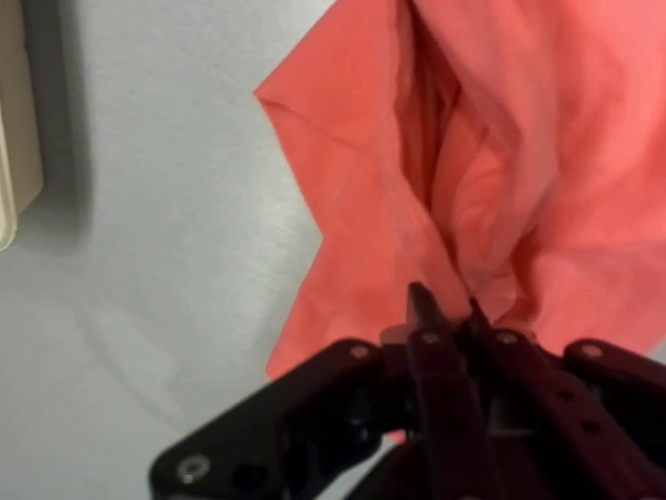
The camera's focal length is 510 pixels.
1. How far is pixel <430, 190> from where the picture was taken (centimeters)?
20.5
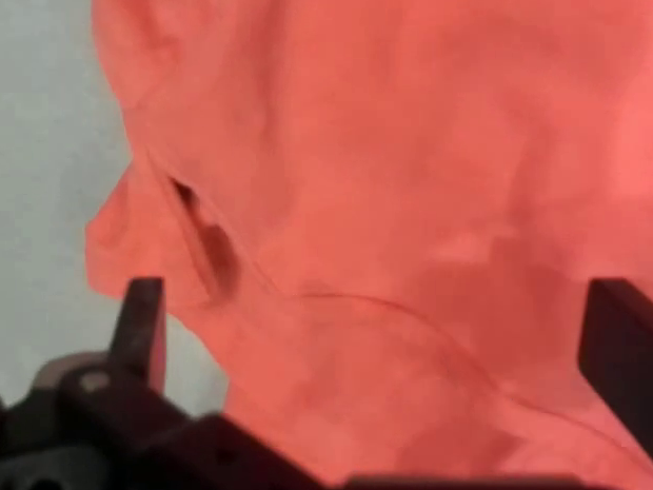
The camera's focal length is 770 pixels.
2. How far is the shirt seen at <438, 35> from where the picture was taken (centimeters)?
22.4
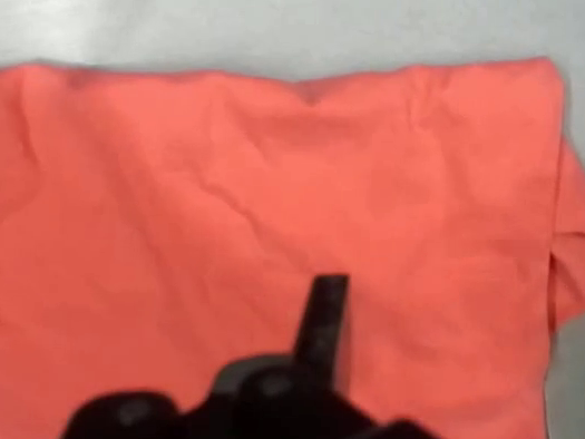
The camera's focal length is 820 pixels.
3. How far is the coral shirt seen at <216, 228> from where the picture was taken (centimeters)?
50.5
